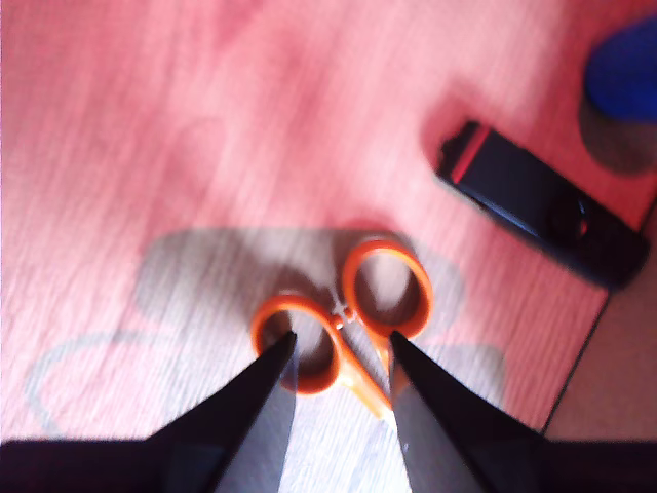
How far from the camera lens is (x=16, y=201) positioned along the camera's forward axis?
0.392ft

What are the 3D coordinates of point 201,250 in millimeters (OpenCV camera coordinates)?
(-37, 1, 130)

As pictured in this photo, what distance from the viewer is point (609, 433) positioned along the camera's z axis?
132mm

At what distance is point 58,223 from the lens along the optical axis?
0.122 meters

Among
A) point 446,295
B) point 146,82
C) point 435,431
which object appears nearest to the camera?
point 435,431

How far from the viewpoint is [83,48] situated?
0.114m

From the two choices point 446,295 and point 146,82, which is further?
point 446,295

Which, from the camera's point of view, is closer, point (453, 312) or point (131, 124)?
point (131, 124)

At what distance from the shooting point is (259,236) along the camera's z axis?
0.431 feet

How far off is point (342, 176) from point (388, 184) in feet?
0.045

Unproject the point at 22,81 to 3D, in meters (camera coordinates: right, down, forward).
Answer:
(-0.076, -0.040, 0.114)

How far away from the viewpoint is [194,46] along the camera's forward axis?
118mm

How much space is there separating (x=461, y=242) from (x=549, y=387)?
0.062 meters

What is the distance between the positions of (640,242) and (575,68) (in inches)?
2.17

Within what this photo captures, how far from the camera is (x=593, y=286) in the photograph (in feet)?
0.498

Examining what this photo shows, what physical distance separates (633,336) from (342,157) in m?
0.099

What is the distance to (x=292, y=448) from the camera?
0.485 feet

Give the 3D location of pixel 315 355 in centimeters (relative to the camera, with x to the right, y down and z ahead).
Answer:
(-0.6, 3.3, 14.2)

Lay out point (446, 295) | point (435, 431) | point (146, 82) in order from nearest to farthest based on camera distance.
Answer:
point (435, 431) → point (146, 82) → point (446, 295)

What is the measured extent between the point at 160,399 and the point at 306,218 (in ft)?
0.224

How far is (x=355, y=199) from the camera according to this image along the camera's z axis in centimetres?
13.3

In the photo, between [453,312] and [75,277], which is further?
[453,312]

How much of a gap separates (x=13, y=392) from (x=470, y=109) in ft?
0.494
